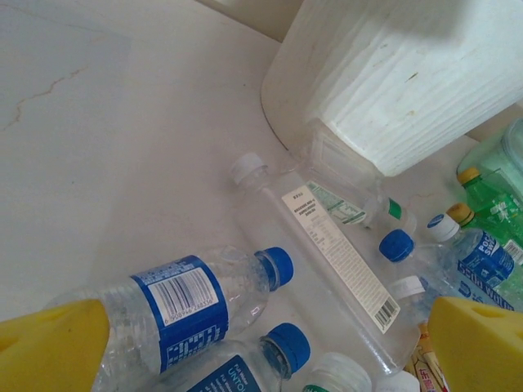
right or left: where does the blue-capped bottle near <167, 310> have to go to get to the blue cap near <396, 245>? Answer: right
Which way — right or left — should the gripper move to line up with the frosted bottle near <347, 306>? Answer: right
In this wrist-camera image, is the blue-capped bottle near <167, 310> farther from the camera than the blue cap near <396, 245> or closer to it? Answer: closer
Against the blue cap near <396, 245>, is the blue-capped bottle near <167, 310> down or up in the picture? Answer: down
I need the image direction: is the blue cap near <396, 245> up or down from the frosted bottle near <347, 306> in this shot? Answer: up
